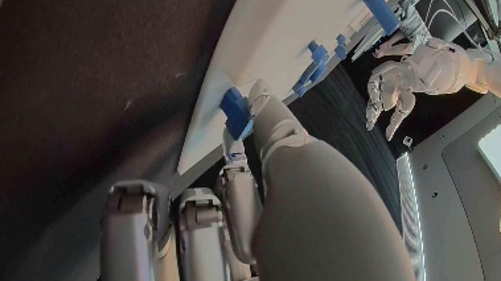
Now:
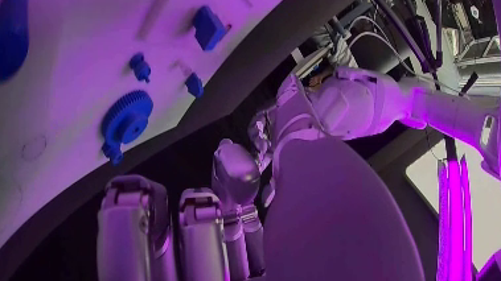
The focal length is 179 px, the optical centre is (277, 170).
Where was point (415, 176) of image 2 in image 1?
[487, 147]
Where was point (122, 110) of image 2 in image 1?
[315, 67]
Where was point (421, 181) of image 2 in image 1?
[492, 153]
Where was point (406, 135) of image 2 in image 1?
[478, 103]
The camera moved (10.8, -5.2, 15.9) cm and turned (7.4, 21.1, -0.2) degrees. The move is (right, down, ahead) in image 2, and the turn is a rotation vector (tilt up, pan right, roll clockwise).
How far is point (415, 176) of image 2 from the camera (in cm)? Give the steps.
Match in image 1: (487, 147)
Lens distortion: too large to triangulate
Estimated depth ≈ 181.6 cm
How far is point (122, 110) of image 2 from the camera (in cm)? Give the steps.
Match in image 1: (315, 67)
Lens distortion: too large to triangulate
Estimated depth ≈ 13.0 cm
